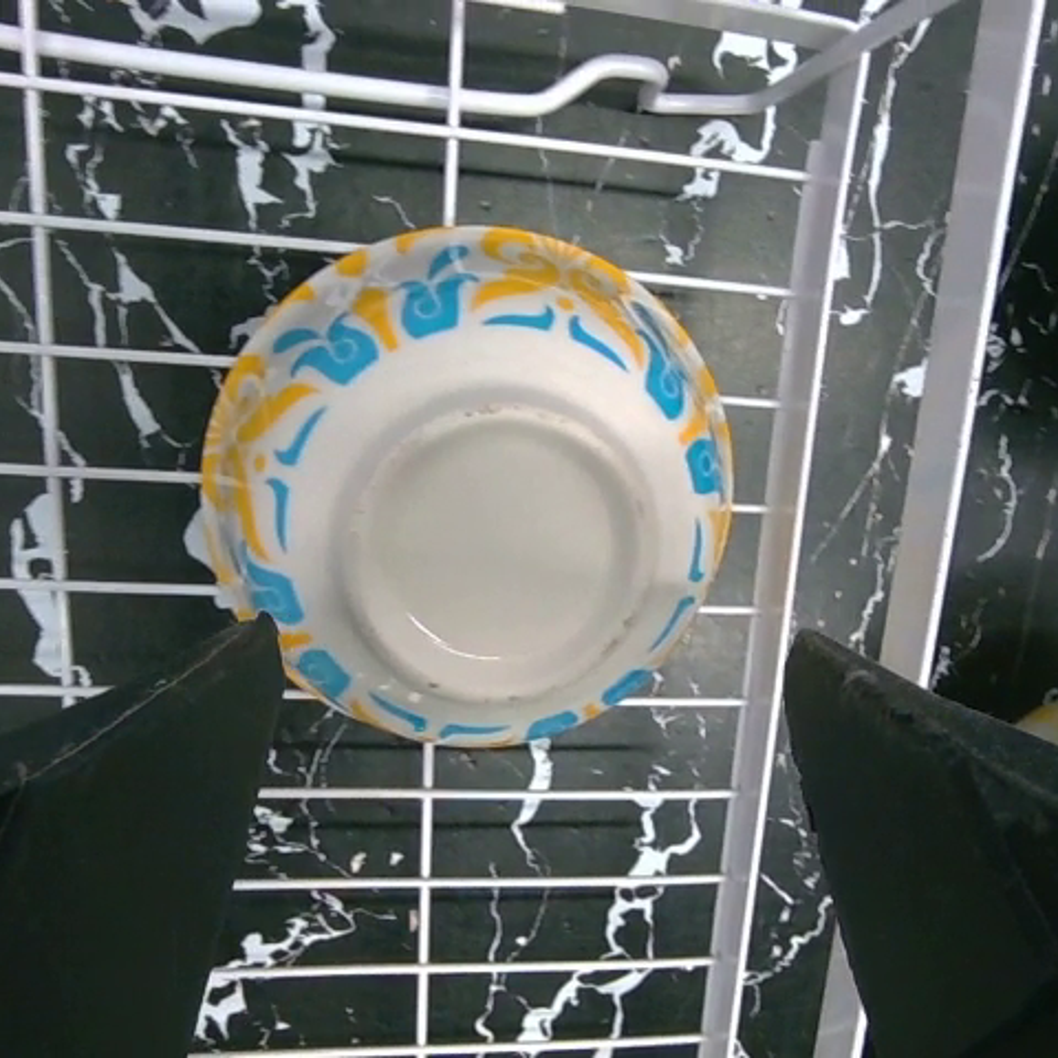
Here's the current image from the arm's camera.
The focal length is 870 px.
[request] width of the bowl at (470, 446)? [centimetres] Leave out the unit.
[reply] 10.5
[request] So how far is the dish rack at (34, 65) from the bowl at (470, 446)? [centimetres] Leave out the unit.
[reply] 15.8
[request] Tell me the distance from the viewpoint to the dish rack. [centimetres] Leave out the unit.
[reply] 20.4
